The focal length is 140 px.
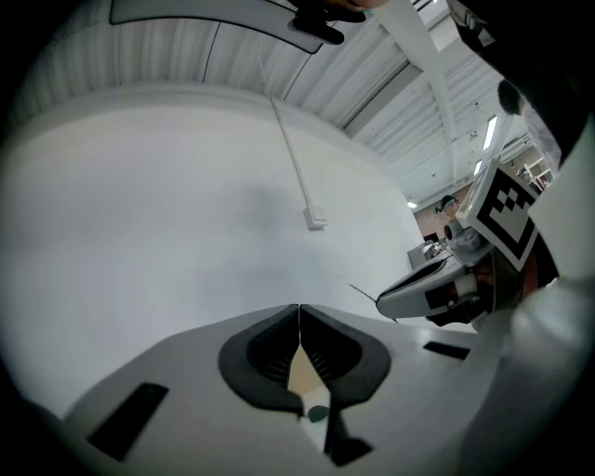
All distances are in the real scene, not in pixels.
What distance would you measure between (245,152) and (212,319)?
2.190 ft

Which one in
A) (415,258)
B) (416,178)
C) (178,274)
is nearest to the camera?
(178,274)

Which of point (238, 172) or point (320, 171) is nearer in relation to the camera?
point (238, 172)

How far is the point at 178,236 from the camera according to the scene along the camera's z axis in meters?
0.323

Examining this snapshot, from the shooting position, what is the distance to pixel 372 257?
74.2 centimetres

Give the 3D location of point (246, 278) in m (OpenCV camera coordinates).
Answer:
(-0.152, 0.122, 0.384)

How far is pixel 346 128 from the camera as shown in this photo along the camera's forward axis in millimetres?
1406

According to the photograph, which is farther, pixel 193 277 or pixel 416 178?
pixel 416 178

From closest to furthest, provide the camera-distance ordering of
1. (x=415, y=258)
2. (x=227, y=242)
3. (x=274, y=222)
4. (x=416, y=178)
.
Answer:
(x=227, y=242)
(x=274, y=222)
(x=415, y=258)
(x=416, y=178)

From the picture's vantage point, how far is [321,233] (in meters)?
0.607

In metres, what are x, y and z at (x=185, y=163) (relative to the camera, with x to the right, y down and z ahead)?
(-0.425, -0.275, 0.404)

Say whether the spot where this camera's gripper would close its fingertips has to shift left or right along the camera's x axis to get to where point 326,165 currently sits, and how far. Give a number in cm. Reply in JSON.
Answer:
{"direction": "right", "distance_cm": 17.2}

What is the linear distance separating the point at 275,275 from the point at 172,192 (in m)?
0.432

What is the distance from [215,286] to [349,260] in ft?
1.815

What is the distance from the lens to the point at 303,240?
545 mm

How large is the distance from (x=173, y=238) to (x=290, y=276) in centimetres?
37.5

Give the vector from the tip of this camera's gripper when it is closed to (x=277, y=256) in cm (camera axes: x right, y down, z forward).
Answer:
(-8.1, 1.2, 35.4)

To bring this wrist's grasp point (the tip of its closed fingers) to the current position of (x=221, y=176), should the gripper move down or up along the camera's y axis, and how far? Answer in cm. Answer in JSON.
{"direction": "up", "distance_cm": 28.2}

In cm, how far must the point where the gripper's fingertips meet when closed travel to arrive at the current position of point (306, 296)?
38.1

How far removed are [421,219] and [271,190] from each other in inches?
194.65

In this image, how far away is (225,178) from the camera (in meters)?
0.472

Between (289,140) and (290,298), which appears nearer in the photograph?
(290,298)

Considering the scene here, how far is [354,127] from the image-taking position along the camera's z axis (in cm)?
133.4

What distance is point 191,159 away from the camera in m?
0.421

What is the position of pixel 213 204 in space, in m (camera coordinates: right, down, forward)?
(-0.280, -0.104, 0.411)

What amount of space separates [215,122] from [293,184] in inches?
21.80

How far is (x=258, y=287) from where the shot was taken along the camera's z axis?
0.391 m
